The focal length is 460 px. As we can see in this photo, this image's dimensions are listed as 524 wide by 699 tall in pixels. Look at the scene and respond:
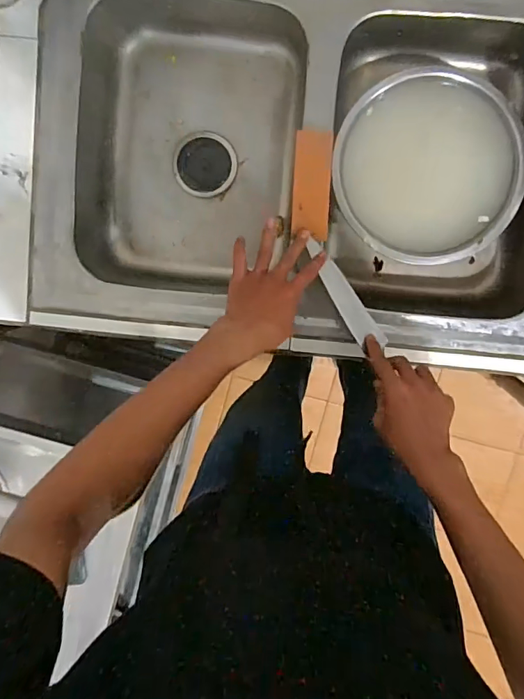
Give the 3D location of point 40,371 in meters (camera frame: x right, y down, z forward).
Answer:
(-0.481, 0.035, 1.058)

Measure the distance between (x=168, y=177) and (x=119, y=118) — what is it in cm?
11.7

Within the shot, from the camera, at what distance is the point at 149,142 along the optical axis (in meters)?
0.731

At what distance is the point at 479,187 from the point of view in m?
0.640

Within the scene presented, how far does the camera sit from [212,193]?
0.753 metres

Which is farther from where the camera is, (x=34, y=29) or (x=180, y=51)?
(x=180, y=51)

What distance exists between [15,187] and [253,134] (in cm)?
36.5

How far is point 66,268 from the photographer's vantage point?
26.49 inches

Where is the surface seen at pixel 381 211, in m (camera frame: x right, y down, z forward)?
(0.186, -0.217, 0.682)

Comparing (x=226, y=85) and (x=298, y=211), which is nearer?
(x=298, y=211)

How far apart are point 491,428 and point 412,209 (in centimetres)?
105.0

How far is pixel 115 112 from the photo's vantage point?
692 millimetres

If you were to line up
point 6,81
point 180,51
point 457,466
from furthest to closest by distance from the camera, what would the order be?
point 180,51
point 6,81
point 457,466

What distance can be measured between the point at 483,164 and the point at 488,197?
0.160 ft

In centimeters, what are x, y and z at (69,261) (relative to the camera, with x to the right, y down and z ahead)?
(-27.8, -13.3, 67.2)

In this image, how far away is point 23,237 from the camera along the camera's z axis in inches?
25.85

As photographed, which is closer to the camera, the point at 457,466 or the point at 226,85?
the point at 457,466

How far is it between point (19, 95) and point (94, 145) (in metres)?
0.112

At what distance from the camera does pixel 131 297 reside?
2.265 ft

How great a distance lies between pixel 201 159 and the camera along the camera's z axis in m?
0.729

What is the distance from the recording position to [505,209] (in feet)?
2.091

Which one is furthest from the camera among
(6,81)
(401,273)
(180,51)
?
(401,273)

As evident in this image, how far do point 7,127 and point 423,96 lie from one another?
0.586 meters
